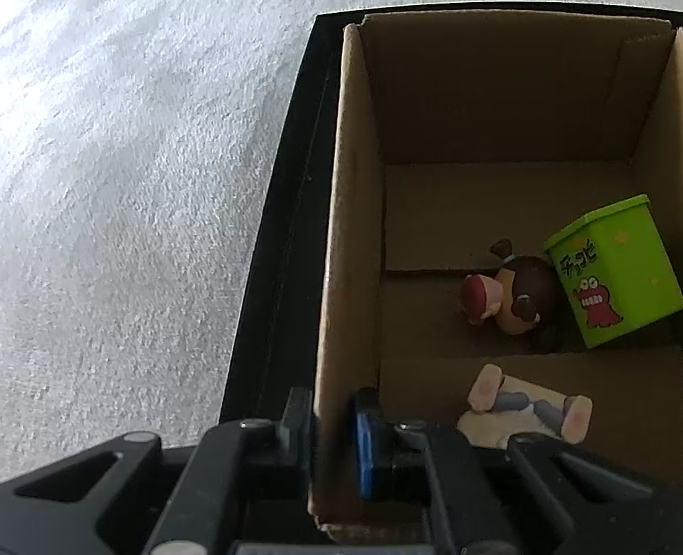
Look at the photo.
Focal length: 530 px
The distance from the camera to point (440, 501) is 71 mm.
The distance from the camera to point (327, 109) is 310 mm.
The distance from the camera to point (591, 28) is 189 mm.
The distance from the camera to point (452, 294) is 236 mm.
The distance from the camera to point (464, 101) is 233 mm.
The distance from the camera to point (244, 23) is 419 mm.
